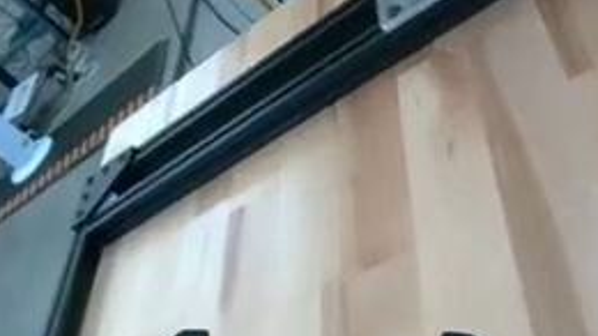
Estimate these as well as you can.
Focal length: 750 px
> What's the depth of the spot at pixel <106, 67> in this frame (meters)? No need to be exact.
3.30
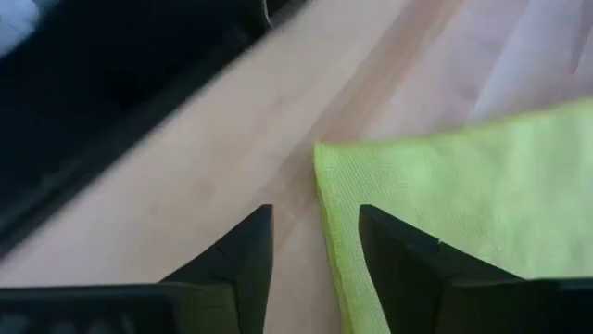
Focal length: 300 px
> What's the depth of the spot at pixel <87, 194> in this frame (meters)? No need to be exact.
0.15
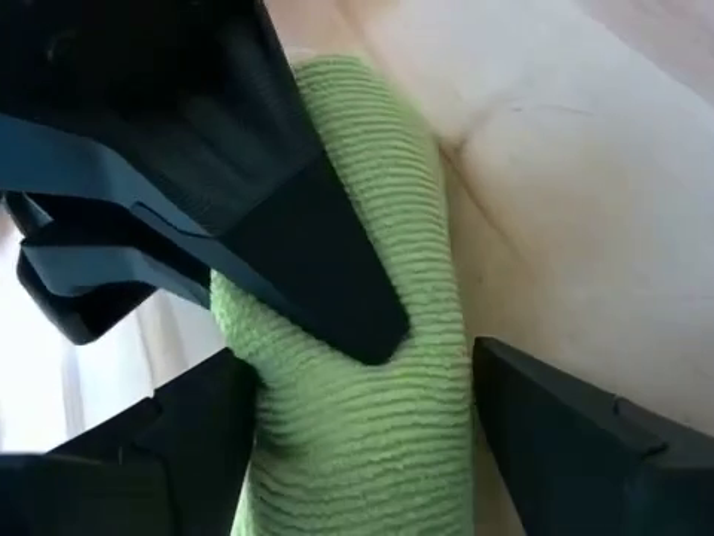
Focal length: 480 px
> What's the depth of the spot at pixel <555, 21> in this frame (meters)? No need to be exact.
0.12
